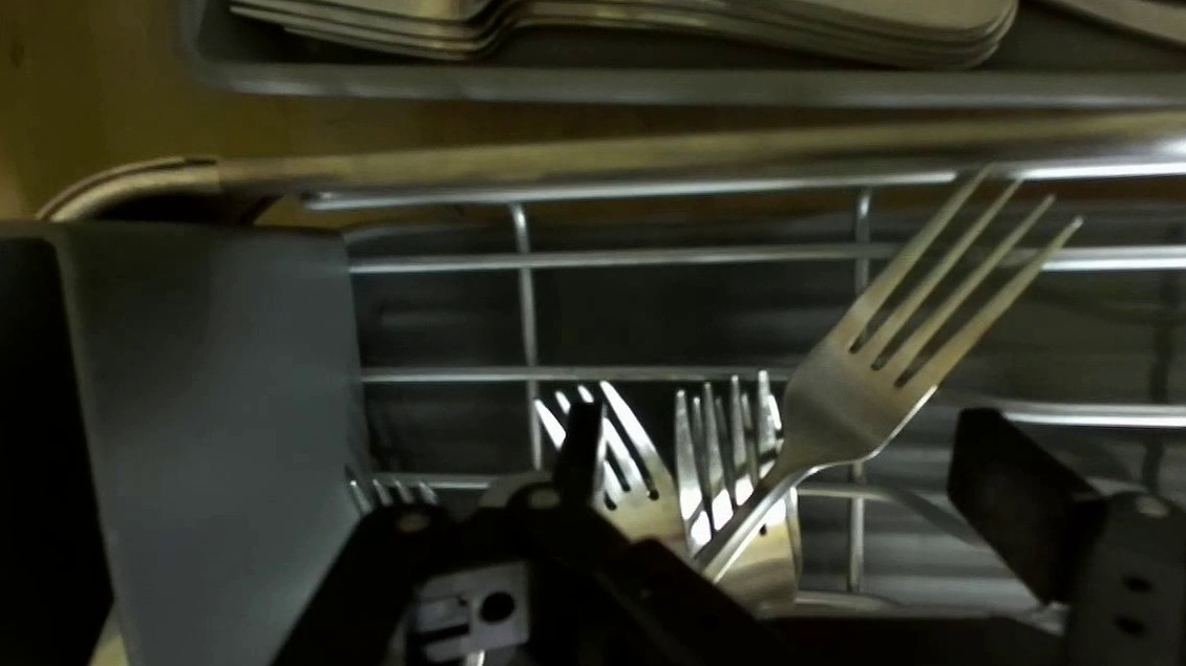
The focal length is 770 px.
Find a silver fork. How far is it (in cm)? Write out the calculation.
Pixel: (860, 388)
Edges: (824, 337), (912, 415)
Apparent size = sqrt((912 - 824)**2 + (415 - 337)**2) = 118 px
Real size ~ 2.7 cm
Distance = focal length * real size / apparent size = 770 * 2.7 / 118 = 17.6 cm
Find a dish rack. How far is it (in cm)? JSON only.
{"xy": [654, 278], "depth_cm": 20.7}
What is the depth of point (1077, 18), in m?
0.210
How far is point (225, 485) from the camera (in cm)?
13.6
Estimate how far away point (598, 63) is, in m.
0.229
